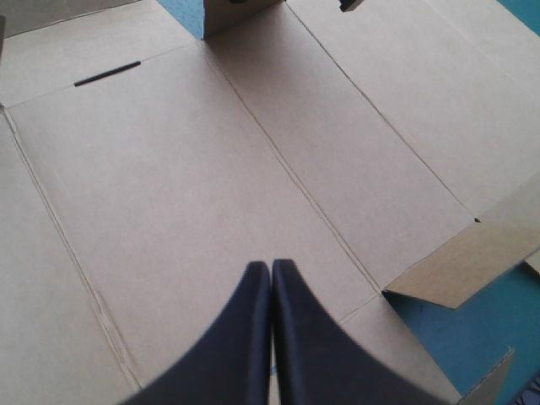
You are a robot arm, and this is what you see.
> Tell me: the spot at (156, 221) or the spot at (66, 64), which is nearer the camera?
the spot at (156, 221)
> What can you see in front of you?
A flattened, creased cardboard box lies open on a blue surface, with some flaps sticking up and dark gripper fingers at the bottom of the view.
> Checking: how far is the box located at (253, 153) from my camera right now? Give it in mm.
about 363 mm
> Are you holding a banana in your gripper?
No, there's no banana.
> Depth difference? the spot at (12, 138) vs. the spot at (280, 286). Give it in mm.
about 242 mm
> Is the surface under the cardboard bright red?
No, it's blue.
